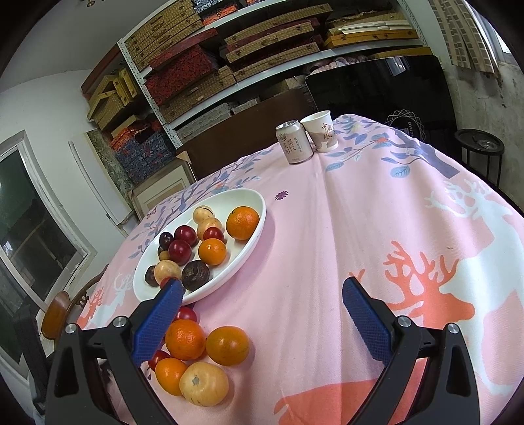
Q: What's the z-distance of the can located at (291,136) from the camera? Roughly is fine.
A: 0.40 m.
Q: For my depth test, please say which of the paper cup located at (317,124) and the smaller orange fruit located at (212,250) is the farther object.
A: The paper cup.
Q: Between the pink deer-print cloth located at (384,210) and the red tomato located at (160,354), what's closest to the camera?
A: The red tomato.
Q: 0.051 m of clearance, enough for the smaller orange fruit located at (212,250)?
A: Yes.
